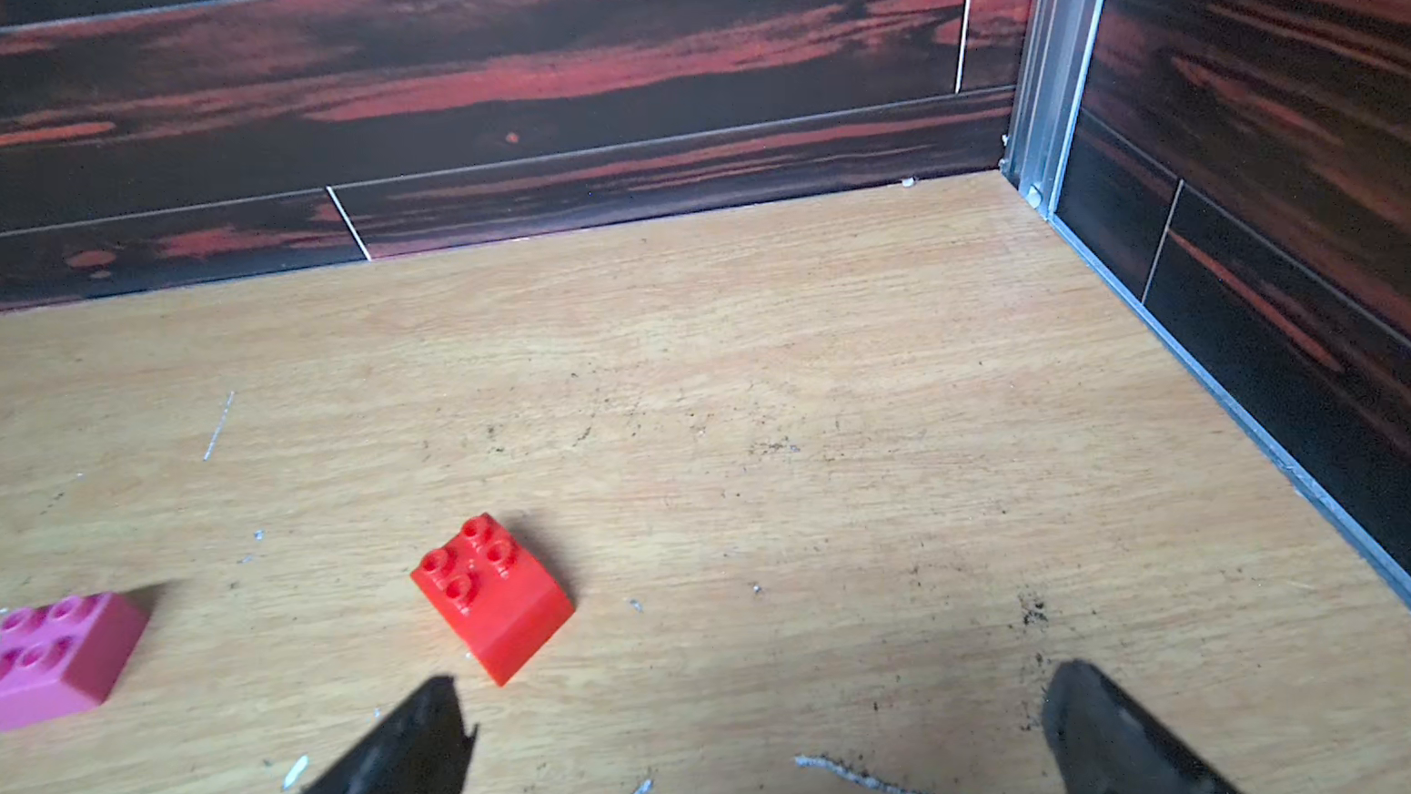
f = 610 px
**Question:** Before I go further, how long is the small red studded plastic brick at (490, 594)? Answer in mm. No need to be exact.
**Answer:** 50 millimeters

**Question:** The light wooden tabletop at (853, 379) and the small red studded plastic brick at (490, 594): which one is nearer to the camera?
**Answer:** The small red studded plastic brick

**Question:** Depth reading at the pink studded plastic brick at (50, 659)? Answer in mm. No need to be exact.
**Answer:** 206 millimeters

